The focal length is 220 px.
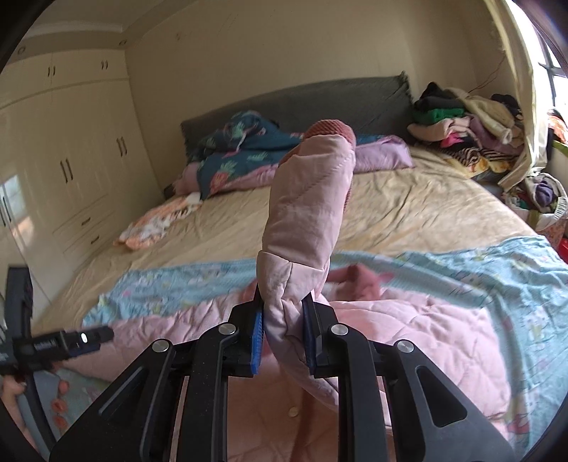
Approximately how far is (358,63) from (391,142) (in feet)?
3.832

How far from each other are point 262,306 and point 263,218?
0.705 metres

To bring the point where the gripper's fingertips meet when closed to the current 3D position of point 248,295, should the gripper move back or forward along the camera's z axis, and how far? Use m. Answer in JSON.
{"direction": "forward", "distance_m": 0.252}

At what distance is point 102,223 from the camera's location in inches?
65.31

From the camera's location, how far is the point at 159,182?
2.489 metres

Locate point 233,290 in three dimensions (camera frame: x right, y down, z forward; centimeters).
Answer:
(-10.7, 12.6, 45.7)

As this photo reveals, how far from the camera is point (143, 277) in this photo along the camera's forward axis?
0.601 metres

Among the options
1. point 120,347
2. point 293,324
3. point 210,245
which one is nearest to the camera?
point 293,324

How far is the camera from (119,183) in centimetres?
188.5

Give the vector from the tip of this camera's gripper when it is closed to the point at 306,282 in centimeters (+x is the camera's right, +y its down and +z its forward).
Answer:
(1.0, -1.4, -3.1)

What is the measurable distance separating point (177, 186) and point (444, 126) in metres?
1.994

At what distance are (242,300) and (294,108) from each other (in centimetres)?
173.7

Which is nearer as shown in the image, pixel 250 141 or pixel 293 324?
pixel 293 324

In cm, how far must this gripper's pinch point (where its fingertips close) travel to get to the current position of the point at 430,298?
29.9

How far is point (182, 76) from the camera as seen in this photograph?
5.705 feet

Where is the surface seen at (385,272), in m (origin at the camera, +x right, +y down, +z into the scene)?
(0.204, 0.077, 0.395)

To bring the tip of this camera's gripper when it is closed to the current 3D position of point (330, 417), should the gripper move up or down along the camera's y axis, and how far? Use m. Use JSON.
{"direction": "down", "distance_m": 0.180}

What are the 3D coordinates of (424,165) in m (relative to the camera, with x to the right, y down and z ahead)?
(0.737, -0.350, 0.919)

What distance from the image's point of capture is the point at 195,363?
0.183ft

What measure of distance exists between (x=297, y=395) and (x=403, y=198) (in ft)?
2.279

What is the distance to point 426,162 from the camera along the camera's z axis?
946 mm

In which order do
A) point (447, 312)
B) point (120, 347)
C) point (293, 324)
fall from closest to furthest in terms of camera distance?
1. point (293, 324)
2. point (447, 312)
3. point (120, 347)

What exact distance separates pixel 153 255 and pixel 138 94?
8.275ft

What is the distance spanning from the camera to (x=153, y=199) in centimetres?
242.1

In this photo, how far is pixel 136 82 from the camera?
5.852 feet

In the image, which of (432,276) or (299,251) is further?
(432,276)

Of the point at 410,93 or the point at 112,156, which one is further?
the point at 112,156
